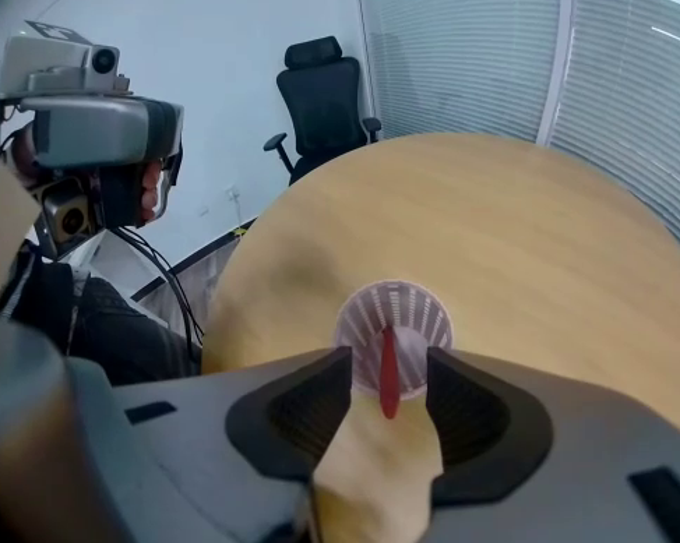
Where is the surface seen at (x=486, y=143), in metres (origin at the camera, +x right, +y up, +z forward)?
(0.414, 0.370, 0.445)

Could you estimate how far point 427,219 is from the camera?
32.3 centimetres

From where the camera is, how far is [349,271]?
0.304 m

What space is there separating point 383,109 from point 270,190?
1.045 meters

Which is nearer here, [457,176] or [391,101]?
[457,176]

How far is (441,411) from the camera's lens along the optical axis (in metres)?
0.088

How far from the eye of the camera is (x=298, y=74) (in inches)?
38.18

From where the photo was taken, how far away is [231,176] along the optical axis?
4.629 ft

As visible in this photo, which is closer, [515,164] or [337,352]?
[337,352]

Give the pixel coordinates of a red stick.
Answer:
(388,398)

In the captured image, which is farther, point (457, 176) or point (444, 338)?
point (457, 176)

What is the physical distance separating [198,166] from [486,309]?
68.45 inches

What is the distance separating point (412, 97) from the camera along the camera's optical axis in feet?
2.654

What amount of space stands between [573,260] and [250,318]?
0.488 meters

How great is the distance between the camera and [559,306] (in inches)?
7.13

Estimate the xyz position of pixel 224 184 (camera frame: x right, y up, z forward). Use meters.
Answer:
(-0.876, 0.606, 1.432)

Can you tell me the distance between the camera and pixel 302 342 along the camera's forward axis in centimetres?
26.0

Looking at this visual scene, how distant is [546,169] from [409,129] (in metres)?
0.865
